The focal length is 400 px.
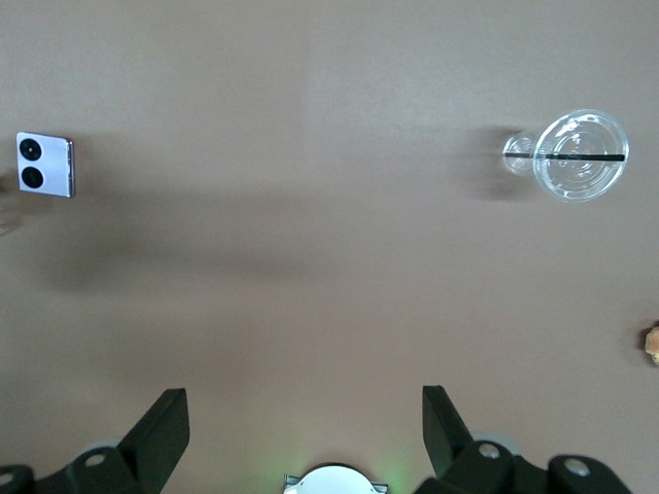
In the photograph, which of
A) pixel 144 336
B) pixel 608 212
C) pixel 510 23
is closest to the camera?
pixel 510 23

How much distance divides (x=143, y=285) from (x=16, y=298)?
0.217 metres

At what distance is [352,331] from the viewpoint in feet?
2.091

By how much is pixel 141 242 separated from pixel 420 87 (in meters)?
0.471

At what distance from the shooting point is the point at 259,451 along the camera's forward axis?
70.2 cm

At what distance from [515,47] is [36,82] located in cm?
66.4

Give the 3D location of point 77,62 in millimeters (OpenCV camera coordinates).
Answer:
(-355, -260, 550)

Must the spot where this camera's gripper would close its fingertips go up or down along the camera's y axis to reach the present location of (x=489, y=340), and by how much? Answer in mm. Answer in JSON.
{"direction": "down", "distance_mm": 86}

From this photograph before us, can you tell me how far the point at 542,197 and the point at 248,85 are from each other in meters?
0.446

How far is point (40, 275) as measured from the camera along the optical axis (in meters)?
0.633

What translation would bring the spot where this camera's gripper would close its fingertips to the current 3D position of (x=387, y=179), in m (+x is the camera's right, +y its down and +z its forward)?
(0.091, -0.159, 0.411)

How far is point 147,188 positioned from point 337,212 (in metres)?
0.285

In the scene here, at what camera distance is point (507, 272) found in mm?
603

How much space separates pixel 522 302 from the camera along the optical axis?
0.614 metres

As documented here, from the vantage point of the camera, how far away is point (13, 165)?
58.9 cm

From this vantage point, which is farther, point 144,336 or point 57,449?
point 57,449

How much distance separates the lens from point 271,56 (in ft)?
1.769

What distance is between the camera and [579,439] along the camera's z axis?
673 millimetres

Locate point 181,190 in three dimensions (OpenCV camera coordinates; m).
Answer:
(-0.223, -0.086, 0.590)

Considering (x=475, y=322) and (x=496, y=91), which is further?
(x=475, y=322)

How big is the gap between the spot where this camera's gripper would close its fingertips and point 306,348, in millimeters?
496

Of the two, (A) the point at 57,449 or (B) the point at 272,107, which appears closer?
(B) the point at 272,107

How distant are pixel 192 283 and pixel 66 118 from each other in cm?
29.8

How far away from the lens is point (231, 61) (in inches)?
21.36

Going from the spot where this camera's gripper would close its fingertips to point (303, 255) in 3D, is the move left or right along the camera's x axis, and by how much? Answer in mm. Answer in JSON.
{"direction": "left", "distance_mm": 33}

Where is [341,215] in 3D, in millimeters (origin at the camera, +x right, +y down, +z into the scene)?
(14, -49, 591)

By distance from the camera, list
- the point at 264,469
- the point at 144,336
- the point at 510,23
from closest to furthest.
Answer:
the point at 510,23
the point at 144,336
the point at 264,469
